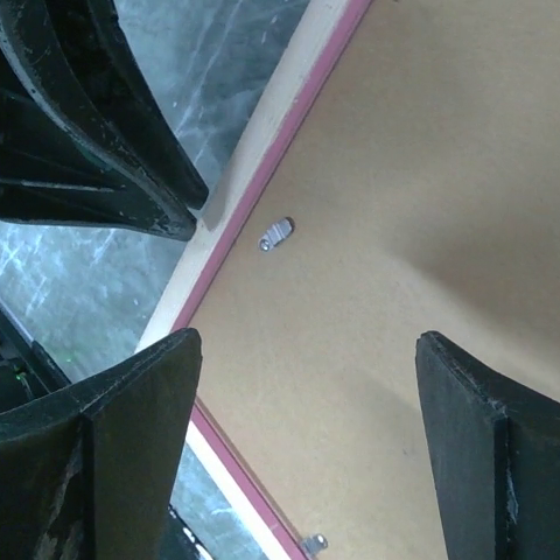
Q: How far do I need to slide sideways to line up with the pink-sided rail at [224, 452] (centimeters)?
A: Left: 5.0 cm
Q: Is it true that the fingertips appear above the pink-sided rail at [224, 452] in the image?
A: Yes
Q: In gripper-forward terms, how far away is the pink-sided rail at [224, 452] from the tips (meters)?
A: 0.022 m
